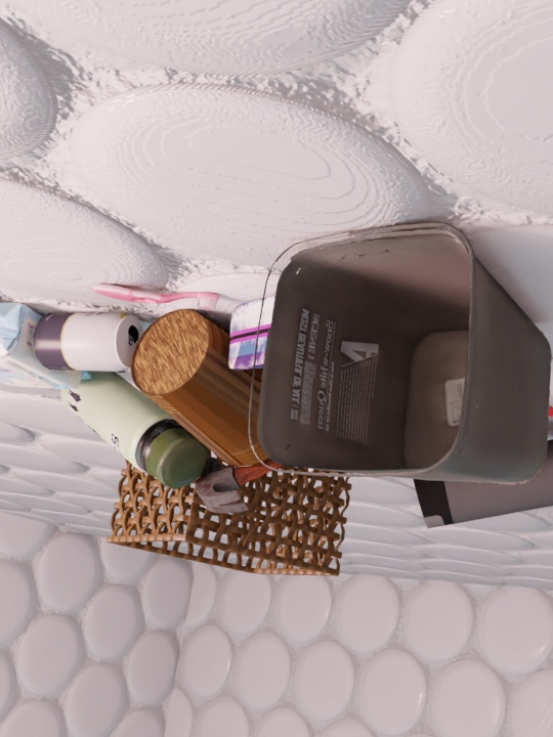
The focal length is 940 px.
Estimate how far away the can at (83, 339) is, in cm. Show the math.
Edge pixels: (32, 339), (137, 343)
Actual size across the line of sight ≈ 11.5 cm
Apparent size = √((137 - 32)² + (343 - 339)²) = 105 px
Depth = focal length · actual size / apparent size = 940 · 11.5 / 105 = 103.0 cm
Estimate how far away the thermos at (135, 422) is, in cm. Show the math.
Edge pixels: (80, 380), (196, 479)
Actual size across the line of sight ≈ 18.7 cm
Apparent size = √((196 - 80)² + (479 - 380)²) = 153 px
Depth = focal length · actual size / apparent size = 940 · 18.7 / 153 = 114.9 cm
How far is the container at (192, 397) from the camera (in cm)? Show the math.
Edge pixels: (136, 344), (268, 458)
Actual size across the line of sight ≈ 19.1 cm
Apparent size = √((268 - 136)² + (458 - 344)²) = 174 px
Depth = focal length · actual size / apparent size = 940 · 19.1 / 174 = 103.2 cm
